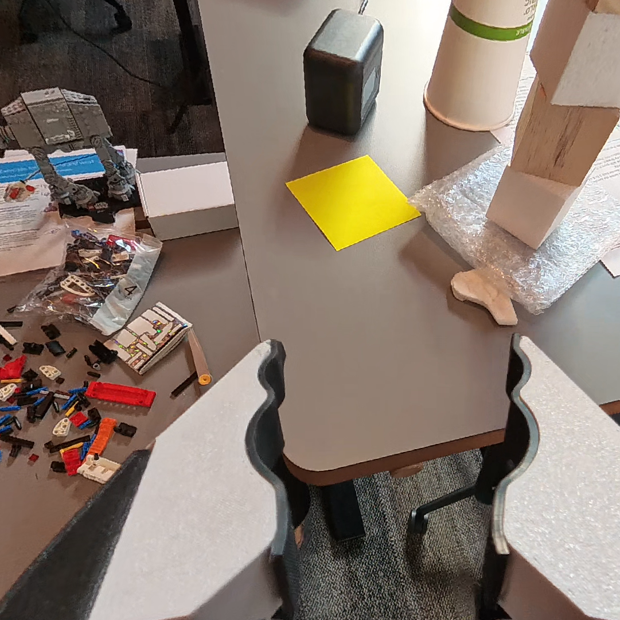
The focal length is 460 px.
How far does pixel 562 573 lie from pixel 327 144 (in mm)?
400

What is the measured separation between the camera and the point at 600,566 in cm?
5.6

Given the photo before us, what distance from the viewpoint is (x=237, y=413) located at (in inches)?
4.06

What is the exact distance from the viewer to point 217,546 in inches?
2.79

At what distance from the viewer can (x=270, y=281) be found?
335 millimetres

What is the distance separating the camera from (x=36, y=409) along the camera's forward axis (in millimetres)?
692

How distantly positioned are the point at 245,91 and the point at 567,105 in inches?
11.15

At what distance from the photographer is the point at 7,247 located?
0.86 metres

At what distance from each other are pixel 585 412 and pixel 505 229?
287 mm

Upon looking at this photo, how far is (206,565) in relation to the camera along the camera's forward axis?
0.223 ft

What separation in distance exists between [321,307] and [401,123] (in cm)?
21.2

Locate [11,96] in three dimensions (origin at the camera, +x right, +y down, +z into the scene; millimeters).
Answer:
(-1125, -799, 2249)

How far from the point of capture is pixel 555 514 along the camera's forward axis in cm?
6.5

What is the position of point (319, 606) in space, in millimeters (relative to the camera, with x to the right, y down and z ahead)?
(24, 728, 1048)

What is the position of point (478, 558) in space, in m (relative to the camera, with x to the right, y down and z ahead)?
(0.445, 0.660, 1.081)

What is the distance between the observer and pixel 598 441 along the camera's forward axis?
79 mm

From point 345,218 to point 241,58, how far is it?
21.5cm
